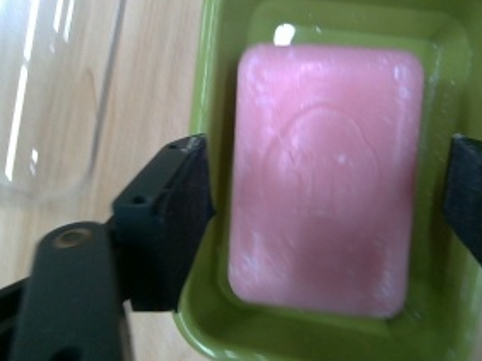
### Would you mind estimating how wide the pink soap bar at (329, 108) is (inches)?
1.9 inches

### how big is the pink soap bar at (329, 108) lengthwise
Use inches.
2.9 inches

